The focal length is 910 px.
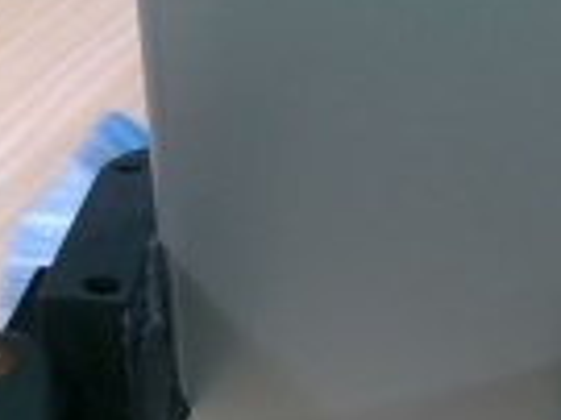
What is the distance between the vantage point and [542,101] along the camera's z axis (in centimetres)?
6.6

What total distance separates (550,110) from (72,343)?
1.66 inches

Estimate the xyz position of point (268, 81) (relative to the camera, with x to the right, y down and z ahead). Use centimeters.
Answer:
(-0.1, -1.0, 6.7)

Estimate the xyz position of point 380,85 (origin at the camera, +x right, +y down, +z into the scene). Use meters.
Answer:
(0.007, -0.009, 0.066)

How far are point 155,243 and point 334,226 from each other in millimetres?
18

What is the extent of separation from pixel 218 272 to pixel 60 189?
10.73 inches

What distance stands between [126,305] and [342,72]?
2.6cm

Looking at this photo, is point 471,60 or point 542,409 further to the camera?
point 542,409

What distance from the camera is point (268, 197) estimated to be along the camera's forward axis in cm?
7.4

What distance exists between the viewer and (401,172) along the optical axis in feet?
0.234

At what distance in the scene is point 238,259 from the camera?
79mm

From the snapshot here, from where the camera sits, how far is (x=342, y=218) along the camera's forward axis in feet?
0.246

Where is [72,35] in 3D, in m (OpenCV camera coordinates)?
(-0.099, -0.083, 0.428)

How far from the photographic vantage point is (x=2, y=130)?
37.4 centimetres

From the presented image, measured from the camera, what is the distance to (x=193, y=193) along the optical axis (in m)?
0.075

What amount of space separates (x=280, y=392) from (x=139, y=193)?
0.025m

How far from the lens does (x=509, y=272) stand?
7.7 cm

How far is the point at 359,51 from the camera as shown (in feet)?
0.212
